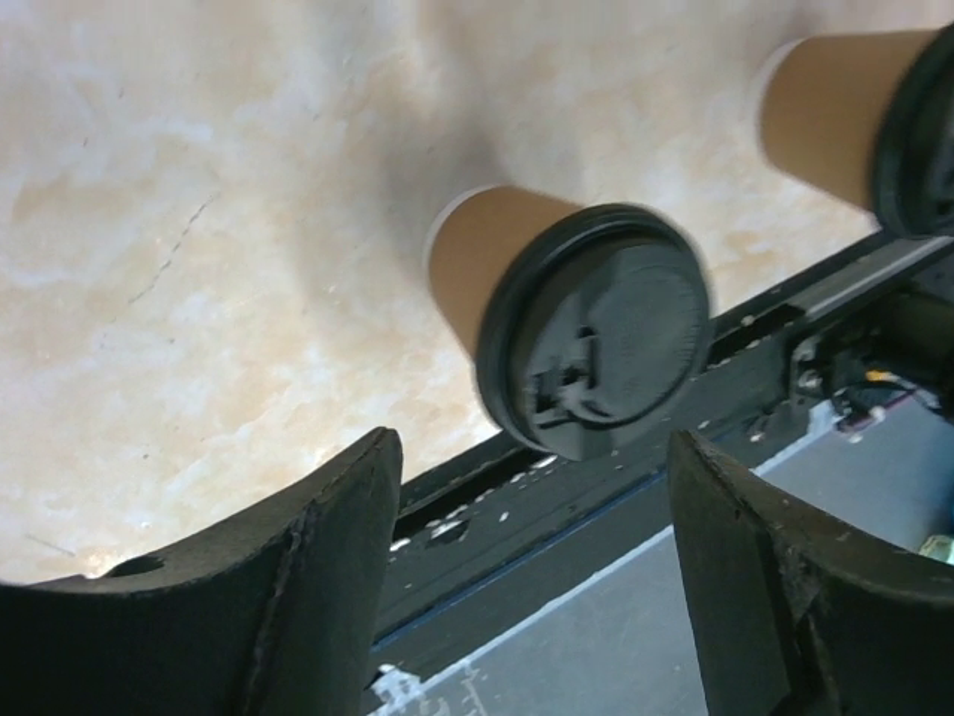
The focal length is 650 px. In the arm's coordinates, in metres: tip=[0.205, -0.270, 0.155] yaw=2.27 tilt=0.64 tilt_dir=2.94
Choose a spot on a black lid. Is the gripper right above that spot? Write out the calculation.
Black lid: at (594, 343)
Going straight down, the gripper lands at: (353, 262)
Gap right in the image ≈ 0.047 m
Gap up in the image ≈ -0.004 m
Image right, in the arm's axes = (cos(yaw), sin(yaw)) = (cos(2.27), sin(2.27)) = (-0.644, 0.765)
Image up, in the arm's axes = (-sin(yaw), cos(yaw)) = (-0.765, -0.644)
Move = gap right × image right + gap up × image up = 0.047 × (-0.644, 0.765) + (-0.004) × (-0.765, -0.644) = (-0.027, 0.039) m
New position = tip + move = (0.205, -0.270) + (-0.027, 0.039) = (0.178, -0.231) m
Distance to move = √((-0.027)² + 0.039²) = 0.047 m
Lined up (within 0.02 m)? 0.047 ≥ 0.02, so no
